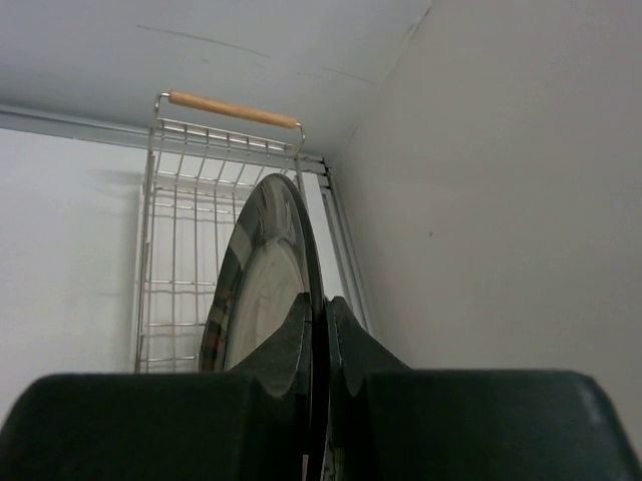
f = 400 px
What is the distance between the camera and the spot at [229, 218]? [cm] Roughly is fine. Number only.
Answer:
58
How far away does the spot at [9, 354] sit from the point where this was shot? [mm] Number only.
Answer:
387
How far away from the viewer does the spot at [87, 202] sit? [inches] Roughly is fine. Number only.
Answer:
20
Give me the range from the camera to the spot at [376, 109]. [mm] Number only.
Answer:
665
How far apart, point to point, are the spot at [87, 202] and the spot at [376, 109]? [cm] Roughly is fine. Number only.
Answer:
46
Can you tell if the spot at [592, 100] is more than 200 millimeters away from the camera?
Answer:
yes
